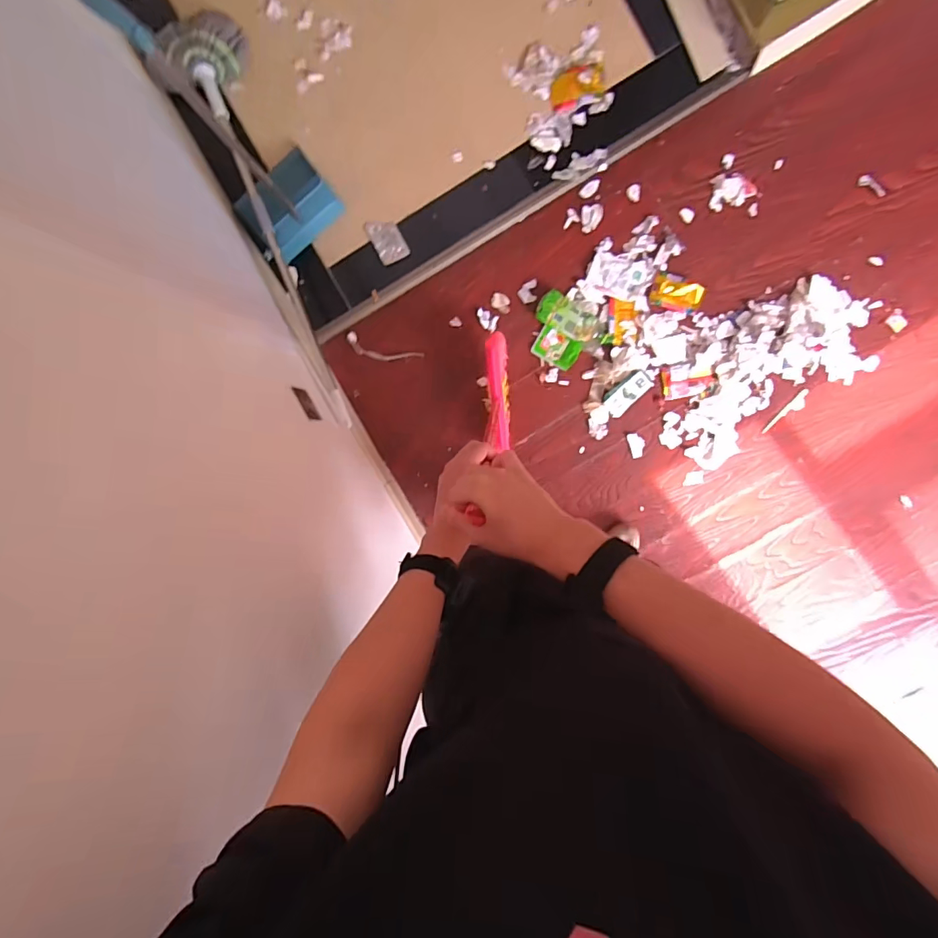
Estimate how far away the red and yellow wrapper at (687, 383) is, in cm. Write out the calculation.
Edge pixels: (660, 385), (715, 378)
Real size ≈ 15.2 cm
Apparent size = √((715 − 660)² + (385 − 378)²) = 55 px
Focal length ≈ 490 px
Depth = focal length × real size / apparent size = 490 × 15.2 / 55 = 135.4 cm
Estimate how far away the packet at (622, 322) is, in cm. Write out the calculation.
Edge pixels: (617, 298), (617, 345)
Real size ≈ 12.9 cm
Apparent size = 345 − 298 = 47 px
Depth = focal length × real size / apparent size = 490 × 12.9 / 47 = 134.5 cm
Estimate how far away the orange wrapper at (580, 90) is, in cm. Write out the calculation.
Edge pixels: (549, 89), (607, 89)
Real size ≈ 15.4 cm
Apparent size = 607 − 549 = 58 px
Depth = focal length × real size / apparent size = 490 × 15.4 / 58 = 130.1 cm
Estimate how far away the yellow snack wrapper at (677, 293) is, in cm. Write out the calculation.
Edge pixels: (651, 287), (701, 301)
Real size ≈ 14.2 cm
Apparent size = √((701 − 651)² + (301 − 287)²) = 52 px
Depth = focal length × real size / apparent size = 490 × 14.2 / 52 = 133.8 cm
